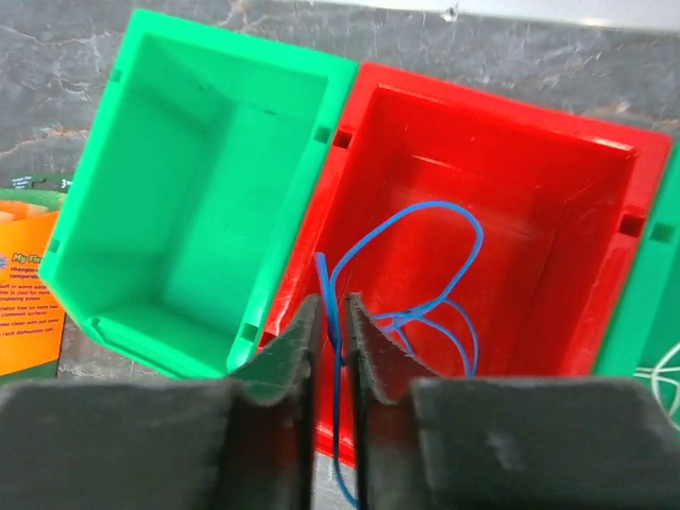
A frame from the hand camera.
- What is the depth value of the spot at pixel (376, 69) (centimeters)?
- 17.2 centimeters
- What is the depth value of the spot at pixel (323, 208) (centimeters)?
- 17.1 centimeters
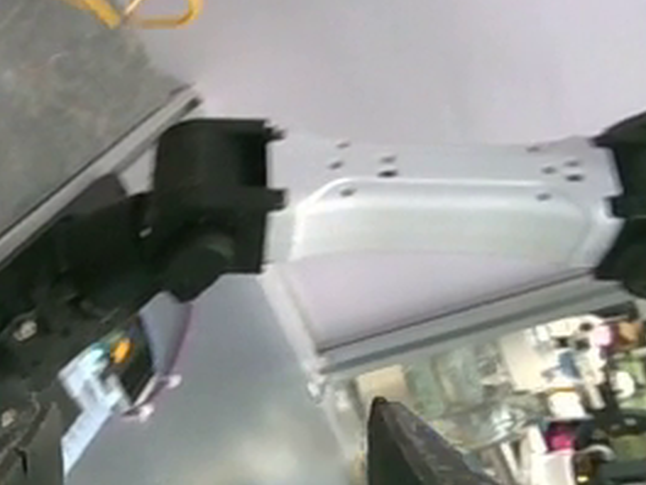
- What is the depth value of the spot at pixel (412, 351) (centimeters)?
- 90.6 centimeters
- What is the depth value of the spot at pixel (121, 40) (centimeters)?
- 77.2 centimeters
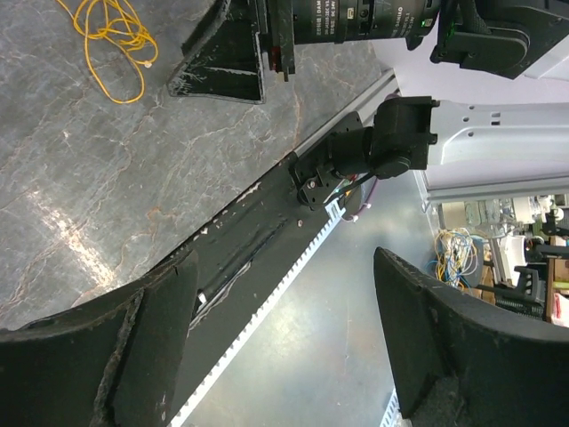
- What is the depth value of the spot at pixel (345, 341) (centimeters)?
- 51.2 centimeters
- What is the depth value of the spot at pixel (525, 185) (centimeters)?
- 67.0 centimeters
